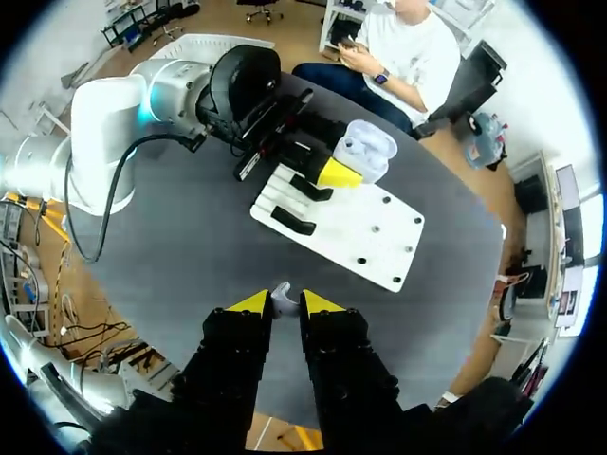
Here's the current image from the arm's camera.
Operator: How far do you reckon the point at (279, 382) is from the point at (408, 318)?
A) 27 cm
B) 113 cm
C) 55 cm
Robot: A
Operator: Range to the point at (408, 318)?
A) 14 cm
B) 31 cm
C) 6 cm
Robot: B
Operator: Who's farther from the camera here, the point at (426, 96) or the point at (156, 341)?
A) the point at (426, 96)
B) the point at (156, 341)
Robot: A
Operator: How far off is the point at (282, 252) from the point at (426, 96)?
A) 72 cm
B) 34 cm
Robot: A
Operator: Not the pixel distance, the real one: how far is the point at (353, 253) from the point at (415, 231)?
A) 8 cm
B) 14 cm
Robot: B
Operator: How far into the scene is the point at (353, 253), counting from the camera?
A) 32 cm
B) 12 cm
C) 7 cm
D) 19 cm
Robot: A
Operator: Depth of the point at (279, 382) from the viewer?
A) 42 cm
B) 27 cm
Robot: B
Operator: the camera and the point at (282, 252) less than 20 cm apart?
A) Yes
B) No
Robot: B
